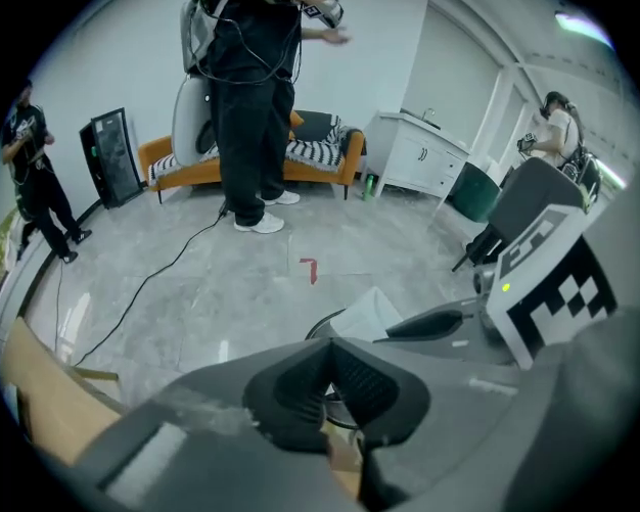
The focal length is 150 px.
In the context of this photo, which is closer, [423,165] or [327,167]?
[327,167]

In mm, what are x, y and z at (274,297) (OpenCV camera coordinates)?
(-183, 167, 593)

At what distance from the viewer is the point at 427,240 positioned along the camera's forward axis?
1.024 m

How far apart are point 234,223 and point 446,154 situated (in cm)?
190.6

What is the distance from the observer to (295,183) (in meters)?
1.377

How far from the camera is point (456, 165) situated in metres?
1.147

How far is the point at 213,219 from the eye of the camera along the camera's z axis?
2.932ft

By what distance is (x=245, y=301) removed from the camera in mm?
564

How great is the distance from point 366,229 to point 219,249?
88.6 centimetres

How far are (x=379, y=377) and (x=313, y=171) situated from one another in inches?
45.25

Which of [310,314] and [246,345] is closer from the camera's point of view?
[246,345]

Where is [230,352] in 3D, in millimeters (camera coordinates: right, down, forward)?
(-306, 321, 430)

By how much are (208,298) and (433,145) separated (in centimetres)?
195.8

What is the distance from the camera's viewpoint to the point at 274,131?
0.628 m

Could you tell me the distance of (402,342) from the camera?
10.7 cm

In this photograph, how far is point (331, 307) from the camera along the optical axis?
1.953ft

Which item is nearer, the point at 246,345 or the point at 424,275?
the point at 246,345

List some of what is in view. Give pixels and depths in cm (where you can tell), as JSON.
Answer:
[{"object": "white cabinet", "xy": [423, 158], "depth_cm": 112.6}, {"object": "orange sofa", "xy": [202, 173], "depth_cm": 87.9}, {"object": "bin", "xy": [319, 324]}, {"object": "floor cable", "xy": [139, 289]}]
